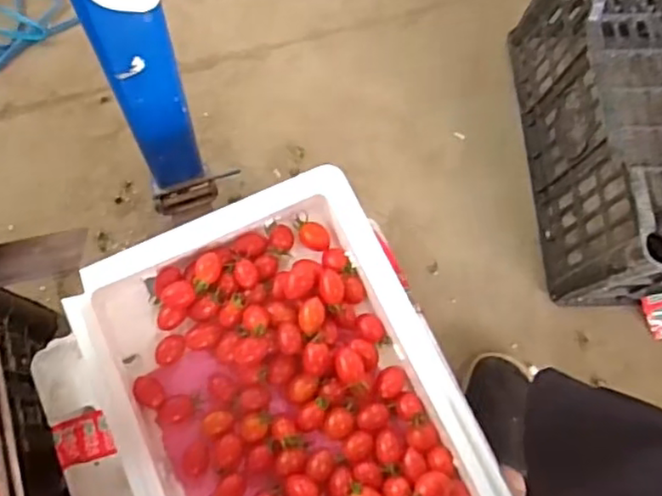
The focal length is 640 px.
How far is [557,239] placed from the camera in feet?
2.689

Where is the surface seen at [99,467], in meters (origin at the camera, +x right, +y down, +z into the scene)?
(-0.201, 0.188, 0.542)

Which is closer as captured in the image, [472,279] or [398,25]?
[472,279]

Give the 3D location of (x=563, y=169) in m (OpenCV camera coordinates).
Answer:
(0.274, -0.096, 0.800)

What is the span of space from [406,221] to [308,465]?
1.296 ft

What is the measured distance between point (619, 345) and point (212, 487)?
536mm

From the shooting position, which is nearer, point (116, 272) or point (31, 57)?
point (116, 272)

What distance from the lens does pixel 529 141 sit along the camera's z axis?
87.4cm

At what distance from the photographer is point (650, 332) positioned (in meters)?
0.822

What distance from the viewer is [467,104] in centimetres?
88.7

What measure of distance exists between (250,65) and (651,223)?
1.653 feet

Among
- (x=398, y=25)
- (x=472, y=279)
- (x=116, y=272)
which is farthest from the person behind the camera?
(x=398, y=25)

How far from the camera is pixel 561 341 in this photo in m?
0.819

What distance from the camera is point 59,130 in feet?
2.761

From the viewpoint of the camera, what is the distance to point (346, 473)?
53.2cm

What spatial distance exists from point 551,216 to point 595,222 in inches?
3.69

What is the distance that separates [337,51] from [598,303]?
0.468 meters

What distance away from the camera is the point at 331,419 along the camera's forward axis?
1.789 feet

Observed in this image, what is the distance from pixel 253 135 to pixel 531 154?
368mm

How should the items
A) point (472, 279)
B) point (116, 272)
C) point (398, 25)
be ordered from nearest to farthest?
point (116, 272)
point (472, 279)
point (398, 25)

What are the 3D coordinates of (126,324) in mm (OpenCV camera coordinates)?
(-182, 67, 553)

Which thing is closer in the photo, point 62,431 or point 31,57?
point 62,431

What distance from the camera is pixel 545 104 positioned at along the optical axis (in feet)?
2.745
